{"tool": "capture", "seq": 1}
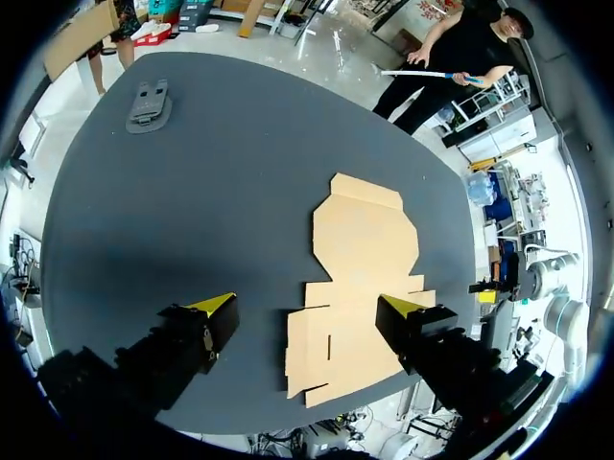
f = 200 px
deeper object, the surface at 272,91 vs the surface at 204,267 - The surface at 272,91
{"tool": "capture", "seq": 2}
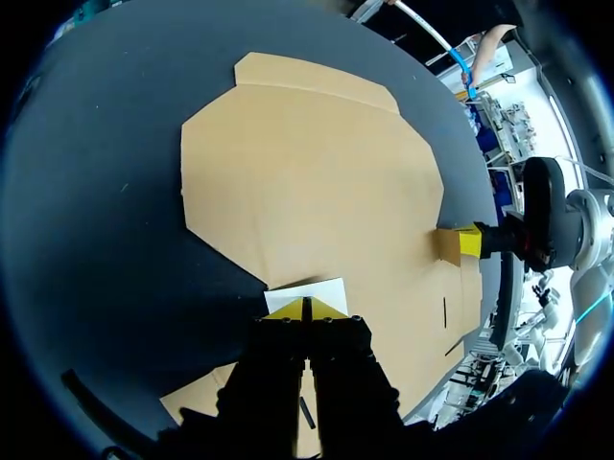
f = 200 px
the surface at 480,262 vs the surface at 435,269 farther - The surface at 480,262
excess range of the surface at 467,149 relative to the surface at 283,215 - 224 millimeters
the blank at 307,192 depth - 125 millimeters
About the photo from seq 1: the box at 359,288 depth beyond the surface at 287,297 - 52 millimeters
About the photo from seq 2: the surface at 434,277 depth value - 181 millimeters
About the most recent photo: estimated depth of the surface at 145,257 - 78 millimeters
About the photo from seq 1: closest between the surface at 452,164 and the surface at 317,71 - The surface at 317,71
